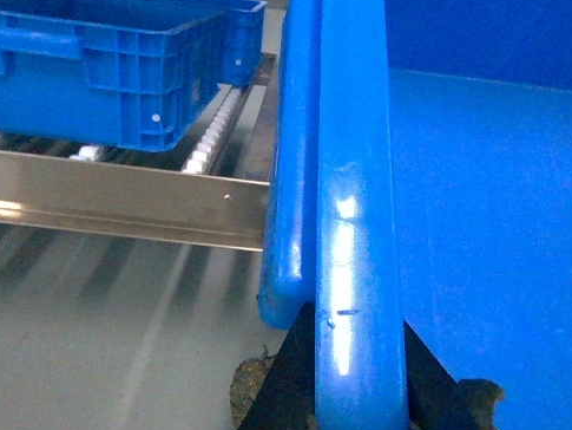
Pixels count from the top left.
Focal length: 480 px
camera-to-surface at [495, 143] distance: 11 inches
depth order the surface at [374, 111] vs the surface at [561, 95] - farther: the surface at [561, 95]
depth reading for the blue ribbed box @ [73, 58]: 22 inches
the white-roller shelf @ [208, 142] range from camera: 30 inches
the surface at [354, 11] camera range: 4 inches
